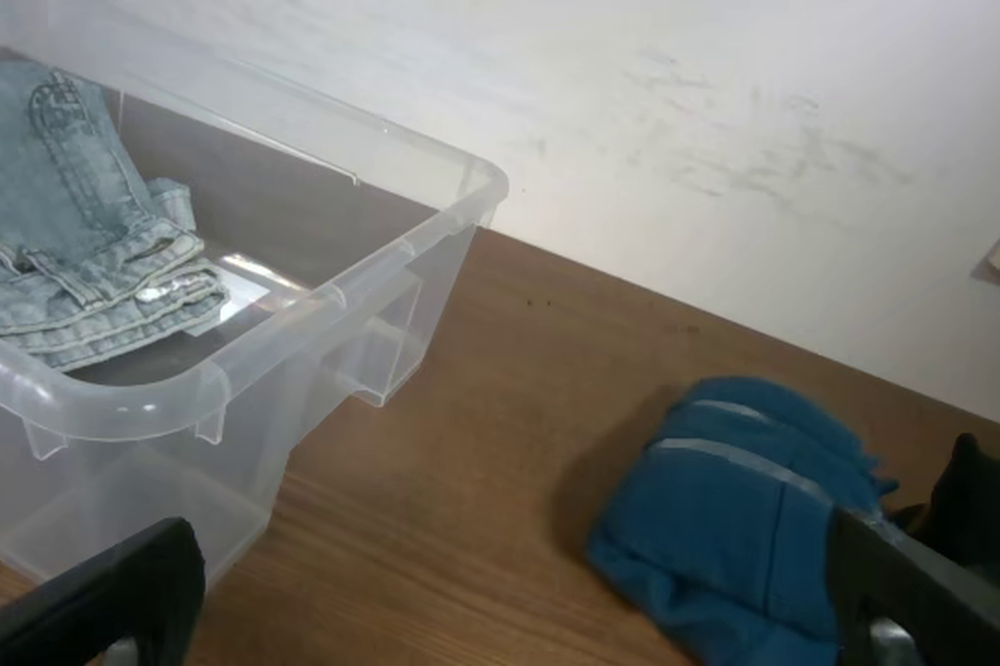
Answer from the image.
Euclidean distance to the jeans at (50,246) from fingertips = 35.0 cm
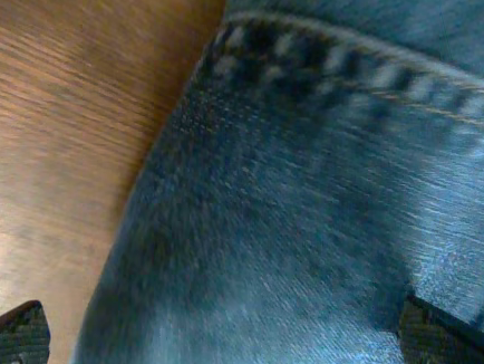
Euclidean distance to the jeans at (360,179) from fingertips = 5.1 cm
